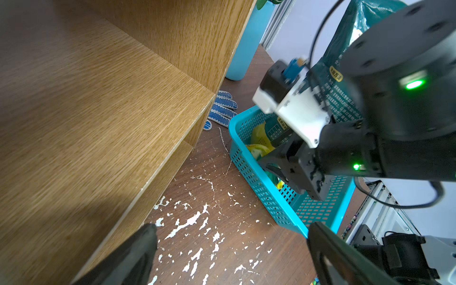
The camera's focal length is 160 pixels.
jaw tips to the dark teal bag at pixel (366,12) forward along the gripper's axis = 19.5 centimetres
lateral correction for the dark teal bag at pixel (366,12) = right
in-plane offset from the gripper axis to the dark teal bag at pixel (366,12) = right by 18.0 centimetres and up by 13.4 centimetres
